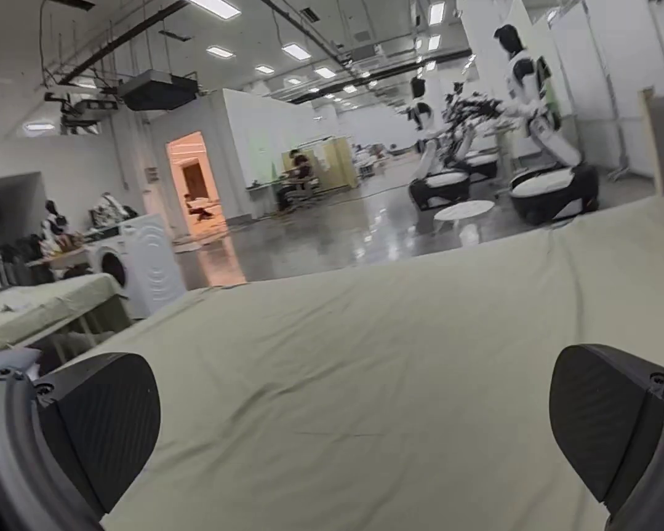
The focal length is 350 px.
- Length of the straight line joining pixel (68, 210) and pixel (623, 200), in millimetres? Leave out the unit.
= 8676
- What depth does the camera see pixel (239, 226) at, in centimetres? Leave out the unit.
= 775.2
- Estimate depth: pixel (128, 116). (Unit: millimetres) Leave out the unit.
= 6869
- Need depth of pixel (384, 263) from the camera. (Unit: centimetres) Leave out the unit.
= 122.9
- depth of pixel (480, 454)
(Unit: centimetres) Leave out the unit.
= 38.0
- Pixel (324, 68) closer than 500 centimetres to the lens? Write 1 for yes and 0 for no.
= 0
